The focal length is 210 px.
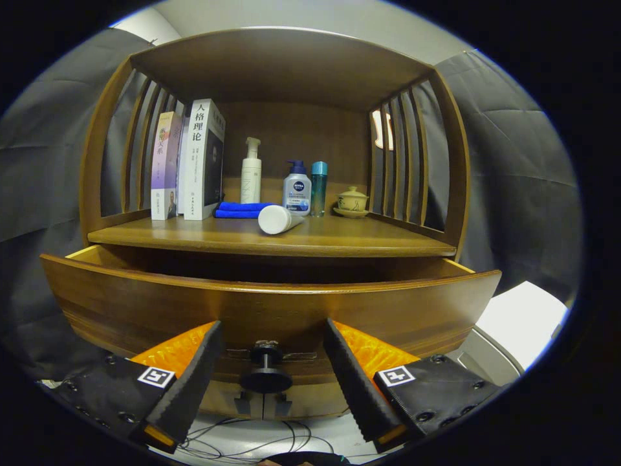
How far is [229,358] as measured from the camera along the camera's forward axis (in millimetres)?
130

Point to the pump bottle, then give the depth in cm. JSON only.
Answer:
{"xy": [297, 188], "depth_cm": 44.2}

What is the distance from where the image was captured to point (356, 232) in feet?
1.057

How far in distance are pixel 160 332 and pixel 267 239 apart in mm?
156

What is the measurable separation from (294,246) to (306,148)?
1.369 ft

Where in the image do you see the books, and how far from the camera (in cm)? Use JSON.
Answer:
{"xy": [193, 164], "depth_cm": 30.5}

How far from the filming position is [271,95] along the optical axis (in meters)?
0.446

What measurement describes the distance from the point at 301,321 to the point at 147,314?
0.118m

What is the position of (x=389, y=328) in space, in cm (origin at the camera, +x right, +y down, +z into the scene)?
(7.0, 8.9, 15.3)

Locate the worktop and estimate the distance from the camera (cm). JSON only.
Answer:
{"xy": [259, 239], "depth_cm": 22.9}

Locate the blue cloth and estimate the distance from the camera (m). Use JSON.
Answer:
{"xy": [240, 208], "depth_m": 0.373}

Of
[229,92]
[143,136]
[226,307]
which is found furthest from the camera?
[229,92]

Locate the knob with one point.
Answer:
(265, 369)

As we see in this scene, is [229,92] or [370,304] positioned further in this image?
[229,92]

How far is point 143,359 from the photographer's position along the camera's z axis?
0.061 meters

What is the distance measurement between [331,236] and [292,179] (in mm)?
220

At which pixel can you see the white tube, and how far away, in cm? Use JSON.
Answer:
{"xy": [279, 219], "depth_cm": 24.8}

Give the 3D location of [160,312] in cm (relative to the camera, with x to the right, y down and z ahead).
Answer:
(-10.8, 6.8, 11.6)

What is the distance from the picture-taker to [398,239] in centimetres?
28.9

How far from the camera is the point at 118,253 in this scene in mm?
208

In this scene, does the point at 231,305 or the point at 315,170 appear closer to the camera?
the point at 231,305

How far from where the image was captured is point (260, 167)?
434mm

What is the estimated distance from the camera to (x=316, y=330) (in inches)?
5.49
